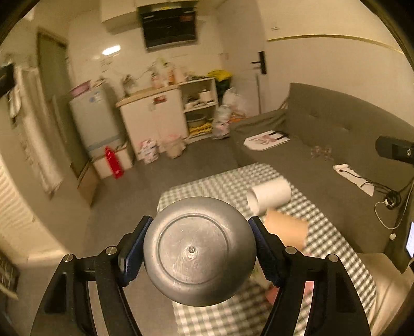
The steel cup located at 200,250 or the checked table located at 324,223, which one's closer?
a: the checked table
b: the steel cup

b

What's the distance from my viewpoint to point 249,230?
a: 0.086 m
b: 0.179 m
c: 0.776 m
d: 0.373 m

a

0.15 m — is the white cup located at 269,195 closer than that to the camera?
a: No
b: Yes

a

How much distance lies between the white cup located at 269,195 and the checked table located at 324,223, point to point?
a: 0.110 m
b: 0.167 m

b

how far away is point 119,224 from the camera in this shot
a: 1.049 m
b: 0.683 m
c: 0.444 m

a

